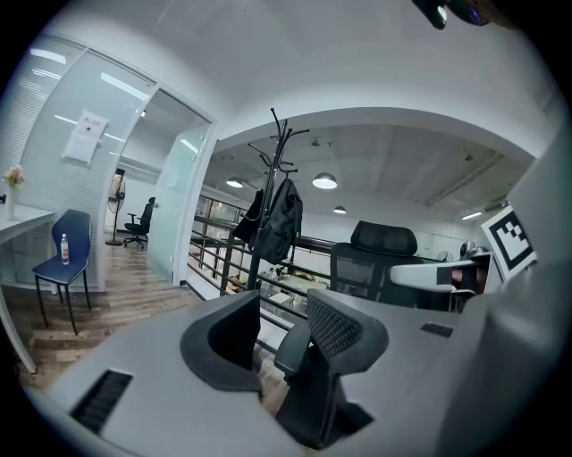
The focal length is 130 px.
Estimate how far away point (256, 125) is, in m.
1.33
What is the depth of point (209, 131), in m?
1.49
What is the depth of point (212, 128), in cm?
149.2
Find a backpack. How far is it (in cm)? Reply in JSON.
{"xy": [281, 230], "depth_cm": 56.7}
